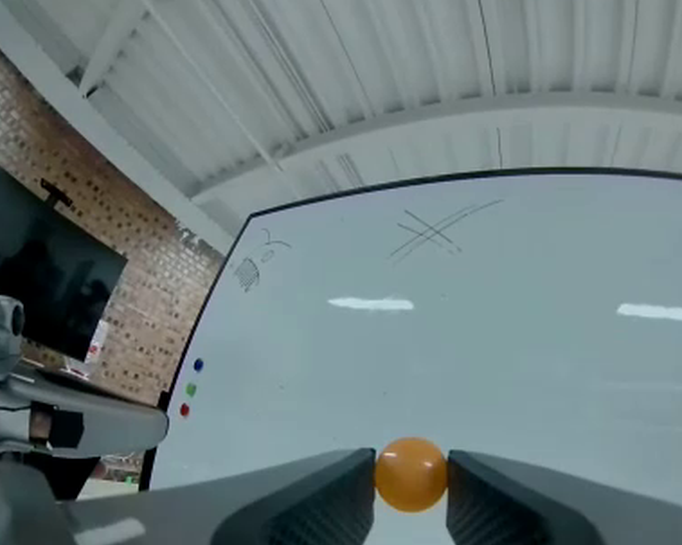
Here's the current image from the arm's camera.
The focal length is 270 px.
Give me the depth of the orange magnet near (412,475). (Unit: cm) About 8.7 centimetres from the camera.
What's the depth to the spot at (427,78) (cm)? Around 151.6 centimetres.
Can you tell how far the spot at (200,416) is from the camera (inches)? I'd say 21.1 inches.
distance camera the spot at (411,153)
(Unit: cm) Looks like 202.0 centimetres.
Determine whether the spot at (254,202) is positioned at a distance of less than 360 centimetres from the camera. yes
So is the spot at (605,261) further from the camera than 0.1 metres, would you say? yes
